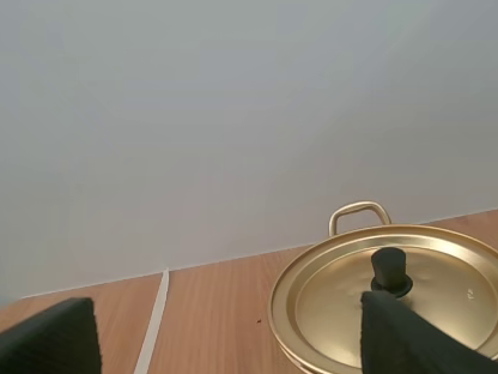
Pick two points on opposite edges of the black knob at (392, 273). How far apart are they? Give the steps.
Actual size: about 2.1 cm
Edge pixels: (374, 273), (406, 273)
Size in the image = 406 - 374 = 32 px
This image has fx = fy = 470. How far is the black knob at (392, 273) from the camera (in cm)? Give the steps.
Distance from the camera = focal length * actual size / size in the image = 470 * 2.1 / 32 = 30.8 cm
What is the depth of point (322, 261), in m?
0.372
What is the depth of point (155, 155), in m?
0.474
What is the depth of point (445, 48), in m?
0.440
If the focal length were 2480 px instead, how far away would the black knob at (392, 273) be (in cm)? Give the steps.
Distance from the camera = focal length * actual size / size in the image = 2480 * 2.1 / 32 = 162.8 cm
